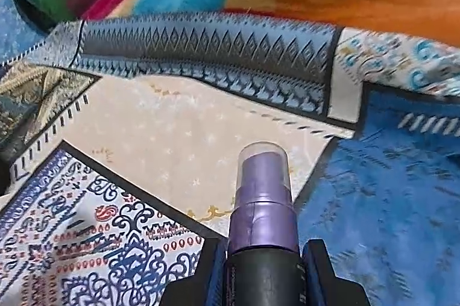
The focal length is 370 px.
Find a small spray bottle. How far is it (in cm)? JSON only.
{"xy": [266, 279], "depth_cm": 9.3}
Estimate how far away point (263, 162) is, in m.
0.130
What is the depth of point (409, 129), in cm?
27.3
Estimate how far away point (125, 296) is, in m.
0.192
